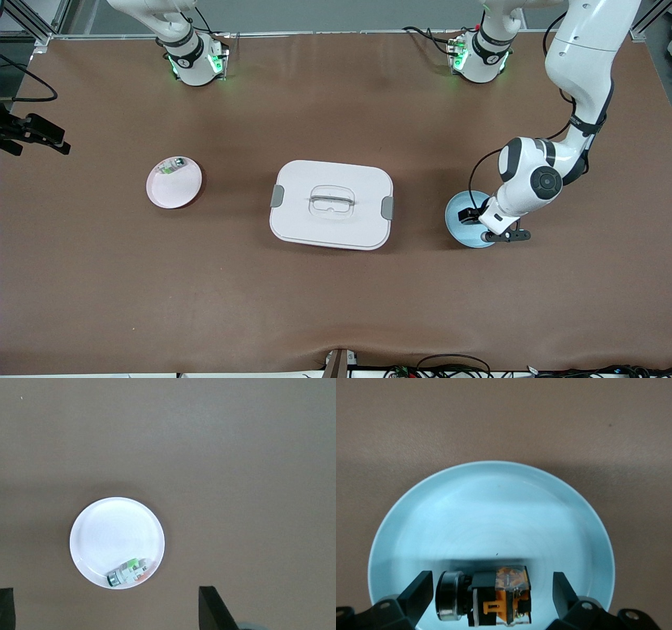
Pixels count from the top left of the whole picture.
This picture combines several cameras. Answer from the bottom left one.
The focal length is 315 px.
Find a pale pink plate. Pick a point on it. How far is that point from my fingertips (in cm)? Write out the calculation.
Where the fingertips would meet: pixel (106, 593), depth ≈ 16.4 cm
Pale pink plate: pixel (110, 535), depth ≈ 62.2 cm
Ahead = object depth - fingertip depth = 62.2 - 16.4 = 45.8 cm
Right of the fingertips ≈ -2.2 cm
Down from the fingertips ≈ 5.2 cm
Distance = √(ahead² + right² + down²) = √(45.8² + (-2.2)² + 5.2²) = 46.1 cm
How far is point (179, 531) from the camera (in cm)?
62.0
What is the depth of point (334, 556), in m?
0.621
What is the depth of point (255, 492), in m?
0.610
